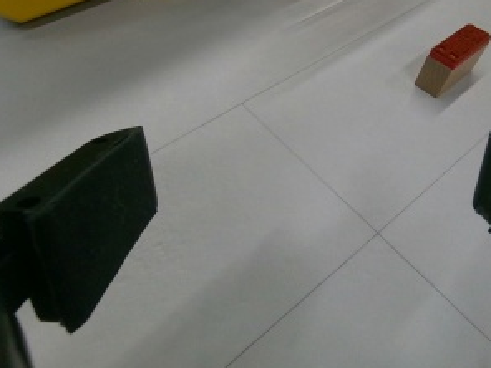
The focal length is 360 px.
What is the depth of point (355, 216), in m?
0.147
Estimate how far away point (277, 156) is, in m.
0.162
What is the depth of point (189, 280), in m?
0.129
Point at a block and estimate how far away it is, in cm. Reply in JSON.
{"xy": [455, 55], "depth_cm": 17.4}
